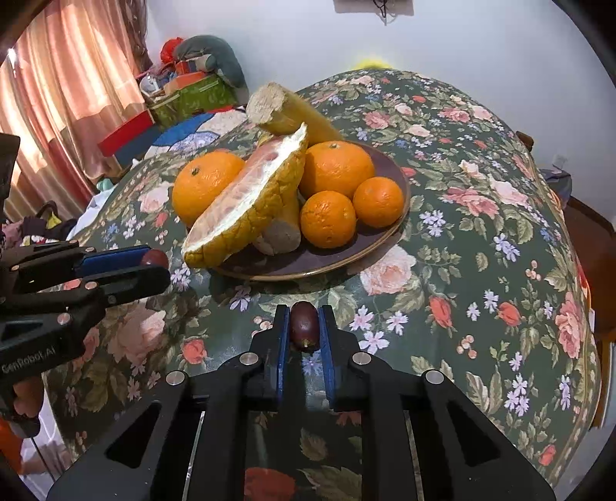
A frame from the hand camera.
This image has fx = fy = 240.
### narrower than 10mm, the small mandarin at (328, 220)?
A: No
B: Yes
A: No

### Estimate how far from the lens the plate is.
A: 148mm
B: 82mm
A: 148mm

### What's the camera depth reading for the small mandarin at (328, 220)?
A: 140mm
B: 73mm
A: 140mm

